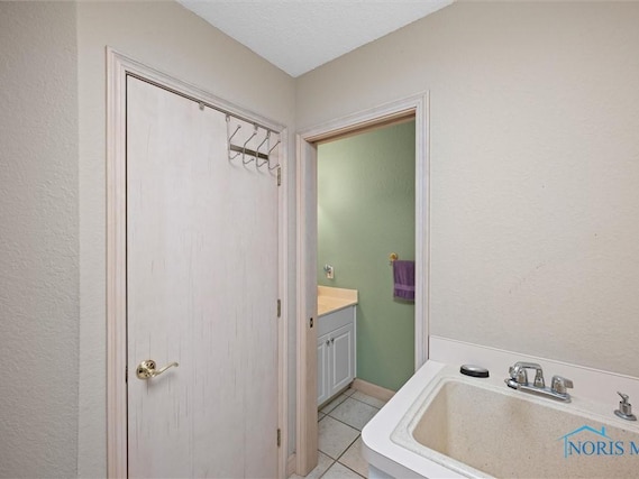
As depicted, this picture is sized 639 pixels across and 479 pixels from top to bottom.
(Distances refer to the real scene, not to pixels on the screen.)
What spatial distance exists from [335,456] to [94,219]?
1947 millimetres

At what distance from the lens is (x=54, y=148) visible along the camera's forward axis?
87 cm

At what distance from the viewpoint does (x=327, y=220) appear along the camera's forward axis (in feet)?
9.18

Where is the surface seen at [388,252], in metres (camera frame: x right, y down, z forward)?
(0.60, 0.12, 2.36)

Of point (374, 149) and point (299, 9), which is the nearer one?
point (299, 9)

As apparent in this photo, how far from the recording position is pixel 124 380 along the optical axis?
971mm

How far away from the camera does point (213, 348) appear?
4.12 ft

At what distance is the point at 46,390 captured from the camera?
34.5 inches

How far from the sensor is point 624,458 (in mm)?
754

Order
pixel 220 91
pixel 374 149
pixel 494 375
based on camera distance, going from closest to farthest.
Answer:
pixel 494 375, pixel 220 91, pixel 374 149

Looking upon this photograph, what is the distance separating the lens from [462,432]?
1.00 m

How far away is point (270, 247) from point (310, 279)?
1.15 ft

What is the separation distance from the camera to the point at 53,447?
87 cm

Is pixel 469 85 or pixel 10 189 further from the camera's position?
pixel 469 85

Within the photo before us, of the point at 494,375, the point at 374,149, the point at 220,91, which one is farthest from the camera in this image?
the point at 374,149

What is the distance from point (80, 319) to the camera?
2.83 feet

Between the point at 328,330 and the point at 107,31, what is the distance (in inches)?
82.4

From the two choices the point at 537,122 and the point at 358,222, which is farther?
the point at 358,222

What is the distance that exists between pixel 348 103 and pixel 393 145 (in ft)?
3.29

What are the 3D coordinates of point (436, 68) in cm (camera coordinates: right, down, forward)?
(51, -75, 118)

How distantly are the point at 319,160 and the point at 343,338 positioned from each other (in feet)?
5.76

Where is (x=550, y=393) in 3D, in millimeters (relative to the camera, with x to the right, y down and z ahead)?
(759, 504, 880)

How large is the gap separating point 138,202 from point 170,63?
0.59 metres
